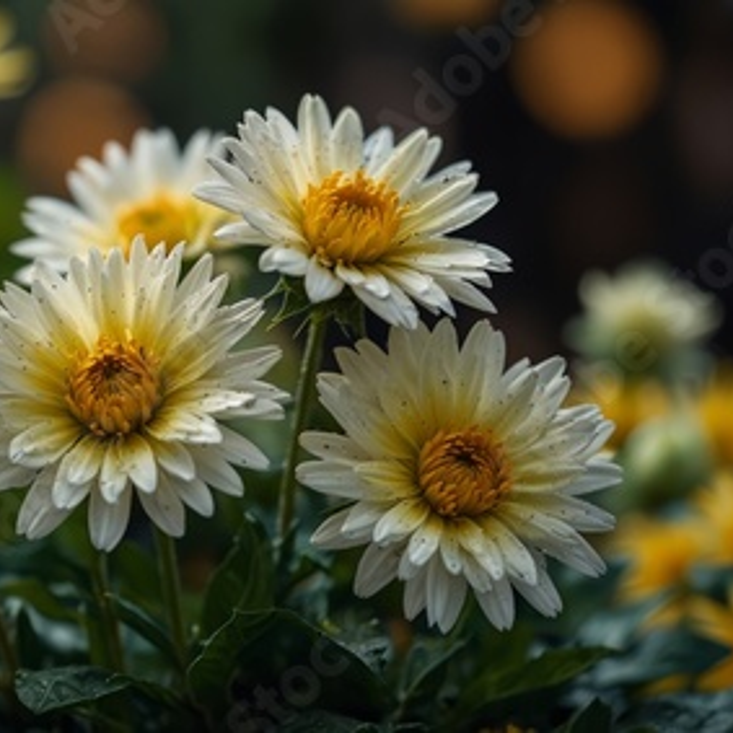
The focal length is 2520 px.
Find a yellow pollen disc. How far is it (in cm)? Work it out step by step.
Position in the image: (350, 218)
Edge pixels: (304, 226), (400, 211)
Size in the image = sqrt((400 - 304)^2 + (226 - 211)^2) = 97 px
Physical size: about 1.8 cm
Distance = focal length * physical size / size in the image = 2520 * 1.8 / 97 = 46.8 cm
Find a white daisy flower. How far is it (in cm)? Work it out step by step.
Position in the image: (459, 472)
Edge pixels: (322, 374), (597, 573)
Size in the image = sqrt((597 - 322)^2 + (573 - 374)^2) = 339 px
Physical size: about 6.1 cm
Distance = focal length * physical size / size in the image = 2520 * 6.1 / 339 = 45.3 cm
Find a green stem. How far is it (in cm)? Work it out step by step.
Position in the image: (299, 420)
Edge pixels: (283, 555), (319, 309)
Size in the image = sqrt((319 - 283)^2 + (555 - 309)^2) = 249 px
Physical size: about 4.7 cm
Distance = focal length * physical size / size in the image = 2520 * 4.7 / 249 = 47.6 cm
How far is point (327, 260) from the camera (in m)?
0.459
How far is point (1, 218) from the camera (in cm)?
70.2
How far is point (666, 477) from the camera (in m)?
0.656
